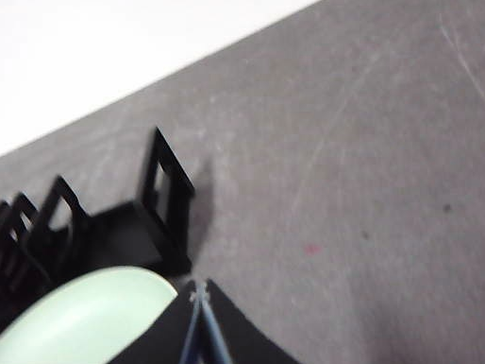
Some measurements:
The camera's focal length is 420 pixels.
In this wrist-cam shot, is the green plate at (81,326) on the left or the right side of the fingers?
left
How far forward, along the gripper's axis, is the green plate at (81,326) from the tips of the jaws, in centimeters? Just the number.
16.0
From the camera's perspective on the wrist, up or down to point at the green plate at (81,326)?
down
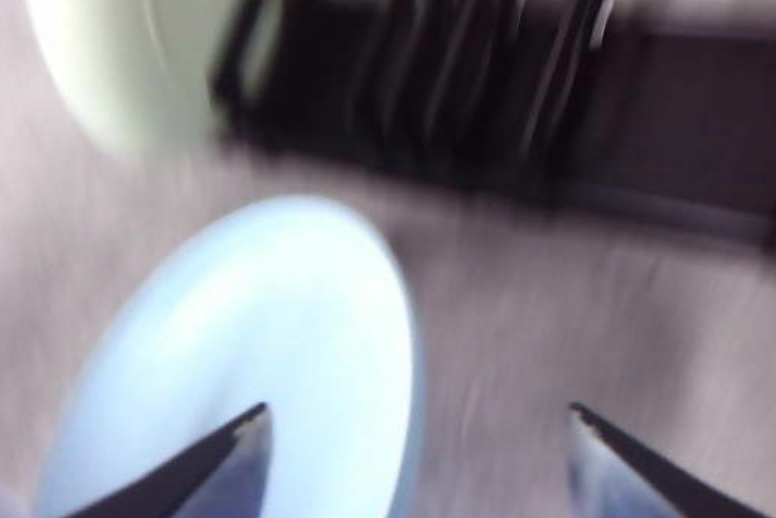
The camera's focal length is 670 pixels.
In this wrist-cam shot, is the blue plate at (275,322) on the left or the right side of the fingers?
left
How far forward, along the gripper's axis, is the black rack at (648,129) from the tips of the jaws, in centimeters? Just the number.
23.6
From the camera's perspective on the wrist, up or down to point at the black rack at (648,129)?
up
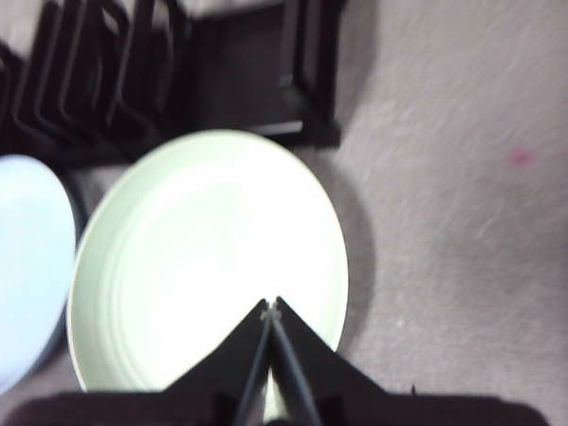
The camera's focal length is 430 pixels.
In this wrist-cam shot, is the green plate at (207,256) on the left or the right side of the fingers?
left
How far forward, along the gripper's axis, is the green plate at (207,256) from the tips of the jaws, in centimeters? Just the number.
14.8
